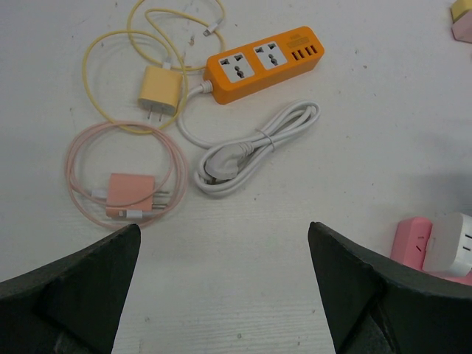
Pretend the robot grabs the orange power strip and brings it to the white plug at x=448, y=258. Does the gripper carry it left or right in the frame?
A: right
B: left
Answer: A
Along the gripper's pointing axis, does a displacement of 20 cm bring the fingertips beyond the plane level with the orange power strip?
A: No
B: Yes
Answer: A
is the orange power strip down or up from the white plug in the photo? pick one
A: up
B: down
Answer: A
